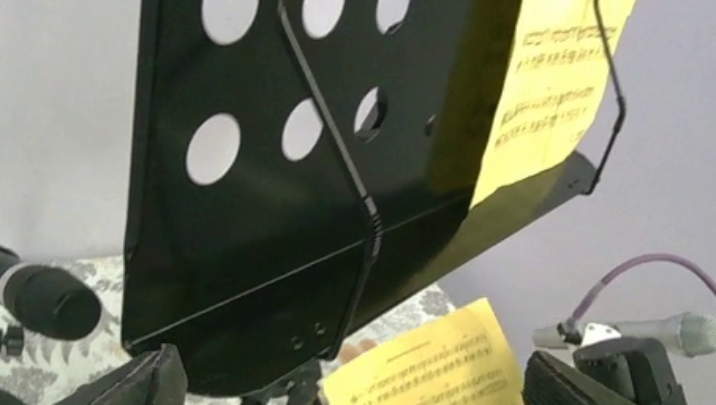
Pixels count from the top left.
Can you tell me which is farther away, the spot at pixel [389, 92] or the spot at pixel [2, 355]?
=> The spot at pixel [2, 355]
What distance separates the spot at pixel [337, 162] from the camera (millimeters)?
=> 263 millimetres
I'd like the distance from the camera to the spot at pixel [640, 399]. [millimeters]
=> 511 millimetres
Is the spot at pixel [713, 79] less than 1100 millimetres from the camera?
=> Yes
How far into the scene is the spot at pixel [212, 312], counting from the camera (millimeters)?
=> 230 millimetres
